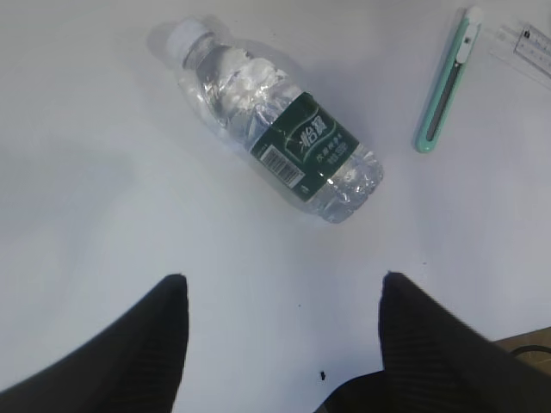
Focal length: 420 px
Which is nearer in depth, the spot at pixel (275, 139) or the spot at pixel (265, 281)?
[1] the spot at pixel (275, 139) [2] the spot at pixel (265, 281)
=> 1
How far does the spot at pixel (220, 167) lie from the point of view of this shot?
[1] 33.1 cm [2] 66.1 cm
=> 1
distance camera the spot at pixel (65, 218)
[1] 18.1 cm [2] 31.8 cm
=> 2
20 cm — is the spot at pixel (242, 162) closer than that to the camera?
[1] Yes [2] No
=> 2
